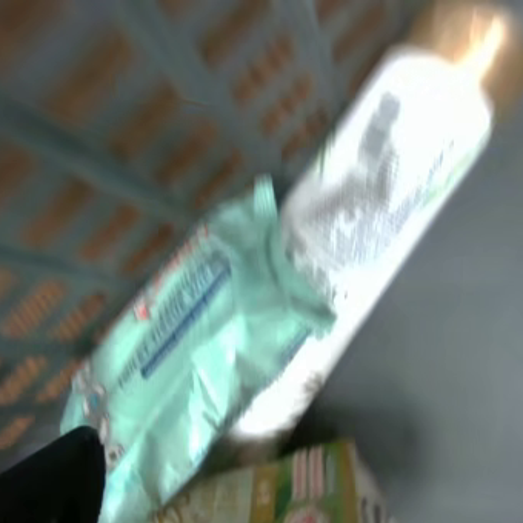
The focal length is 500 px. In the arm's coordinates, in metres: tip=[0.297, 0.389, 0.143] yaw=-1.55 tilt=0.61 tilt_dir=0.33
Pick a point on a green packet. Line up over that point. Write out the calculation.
Green packet: at (222, 316)
Going straight down, the gripper lands at: (362, 392)
Error right in the picture ~ -0.040 m
Error up in the picture ~ 0.029 m
Picture right, in the arm's axes = (cos(yaw), sin(yaw)) = (cos(-1.55), sin(-1.55)) = (0.021, -1.000)
Picture up, in the arm's axes = (-sin(yaw), cos(yaw)) = (1.000, 0.021)
Move = error right * picture right + error up * picture up = -0.040 * (0.021, -1.000) + 0.029 * (1.000, 0.021) = (0.028, 0.041) m
Goal = tip + move = (0.297, 0.389) + (0.028, 0.041) = (0.325, 0.430) m
Length of the move = sqrt(0.028**2 + 0.041**2) = 0.050 m
Lined up to begin with (within 0.02 m)? 0.050 >= 0.02, so no
